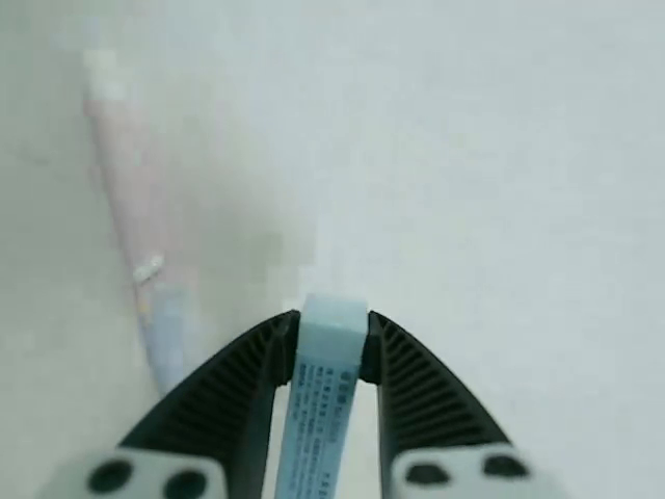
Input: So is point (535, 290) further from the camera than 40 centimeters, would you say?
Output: Nope.
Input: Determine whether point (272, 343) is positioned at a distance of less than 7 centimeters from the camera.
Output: Nope.
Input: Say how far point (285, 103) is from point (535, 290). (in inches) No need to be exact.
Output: 4 inches.
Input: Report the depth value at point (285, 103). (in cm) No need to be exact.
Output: 15 centimeters.
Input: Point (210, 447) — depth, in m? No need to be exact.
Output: 0.08 meters.
